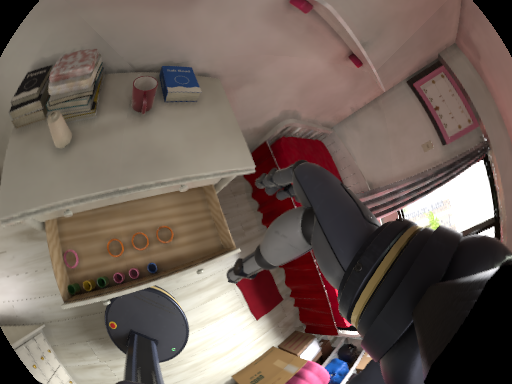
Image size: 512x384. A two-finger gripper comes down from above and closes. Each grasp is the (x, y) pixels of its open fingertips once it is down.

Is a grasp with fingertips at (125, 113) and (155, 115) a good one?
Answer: No

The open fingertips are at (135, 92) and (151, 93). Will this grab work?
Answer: No

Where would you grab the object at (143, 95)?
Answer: [[128, 94], [155, 97]]

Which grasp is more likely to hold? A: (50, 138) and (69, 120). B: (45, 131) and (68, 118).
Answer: B

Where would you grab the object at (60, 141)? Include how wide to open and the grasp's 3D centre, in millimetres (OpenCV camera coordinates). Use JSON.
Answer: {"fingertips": [[47, 131], [66, 116]], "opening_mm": 66, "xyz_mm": [-486, -166, 196]}

